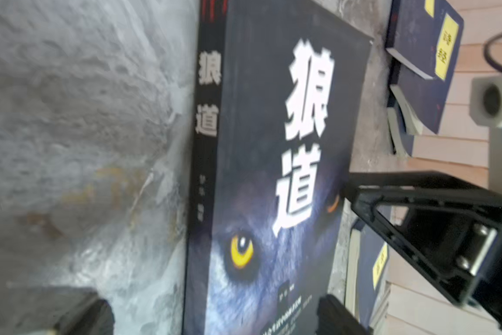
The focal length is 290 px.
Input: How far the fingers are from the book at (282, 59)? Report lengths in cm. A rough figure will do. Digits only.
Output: 9
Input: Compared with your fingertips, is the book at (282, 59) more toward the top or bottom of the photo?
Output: top
